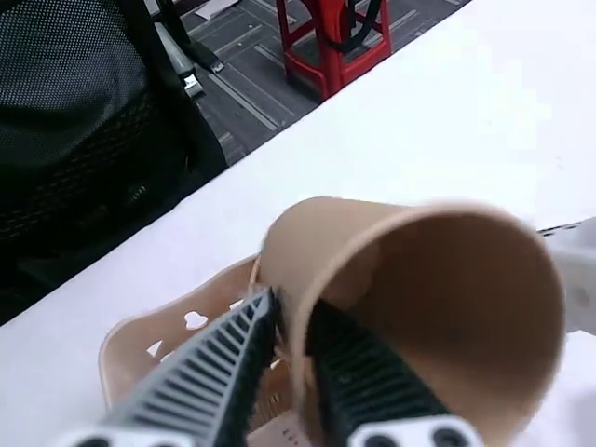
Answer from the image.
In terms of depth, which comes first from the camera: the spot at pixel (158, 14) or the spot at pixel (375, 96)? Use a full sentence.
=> In this photo, of the spot at pixel (158, 14) and the spot at pixel (375, 96), the one closer to the camera is the spot at pixel (375, 96).
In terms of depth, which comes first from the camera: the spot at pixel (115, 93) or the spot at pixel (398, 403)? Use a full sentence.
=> In this photo, of the spot at pixel (115, 93) and the spot at pixel (398, 403), the one closer to the camera is the spot at pixel (398, 403).
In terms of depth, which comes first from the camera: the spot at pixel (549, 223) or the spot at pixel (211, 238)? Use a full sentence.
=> In this photo, of the spot at pixel (549, 223) and the spot at pixel (211, 238), the one closer to the camera is the spot at pixel (549, 223).
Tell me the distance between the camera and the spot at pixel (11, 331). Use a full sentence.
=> The range from the camera to the spot at pixel (11, 331) is 40.1 cm.
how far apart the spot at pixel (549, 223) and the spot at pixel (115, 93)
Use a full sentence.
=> The spot at pixel (549, 223) and the spot at pixel (115, 93) are 59.8 cm apart.
